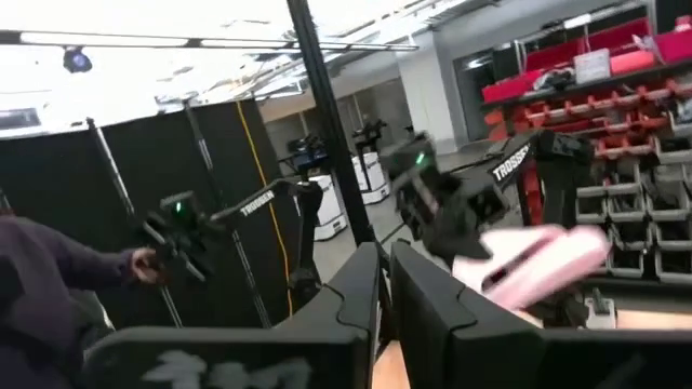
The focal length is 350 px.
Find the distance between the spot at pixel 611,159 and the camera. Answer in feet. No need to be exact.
About 6 ft.

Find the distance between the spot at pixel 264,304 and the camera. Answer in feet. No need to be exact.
About 8 ft.

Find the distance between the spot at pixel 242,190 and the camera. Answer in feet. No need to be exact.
About 8 ft.

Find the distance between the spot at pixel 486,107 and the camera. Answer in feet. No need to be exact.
About 9 ft.

